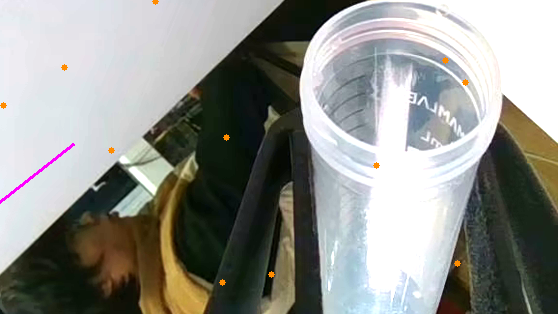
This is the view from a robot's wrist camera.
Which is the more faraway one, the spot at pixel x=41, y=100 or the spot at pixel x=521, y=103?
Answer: The spot at pixel x=41, y=100
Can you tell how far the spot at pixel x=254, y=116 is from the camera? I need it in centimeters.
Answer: 103 cm
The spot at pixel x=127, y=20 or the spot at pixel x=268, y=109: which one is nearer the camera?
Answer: The spot at pixel x=127, y=20
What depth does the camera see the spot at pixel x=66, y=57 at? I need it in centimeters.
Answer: 50 cm
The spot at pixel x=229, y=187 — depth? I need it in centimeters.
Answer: 104 cm
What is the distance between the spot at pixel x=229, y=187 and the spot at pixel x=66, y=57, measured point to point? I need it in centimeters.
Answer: 56 cm
